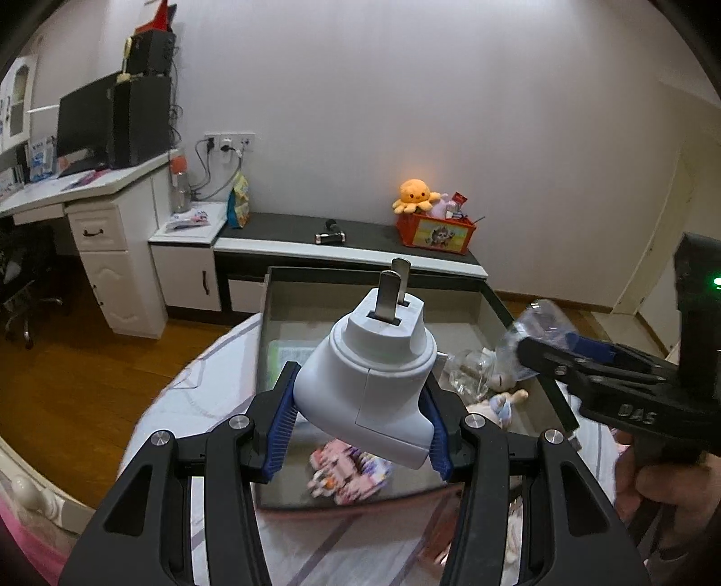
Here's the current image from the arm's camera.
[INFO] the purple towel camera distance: not in this picture
[INFO] the white plug adapter observed depth: 8.2 centimeters
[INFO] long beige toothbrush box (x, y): no long beige toothbrush box visible
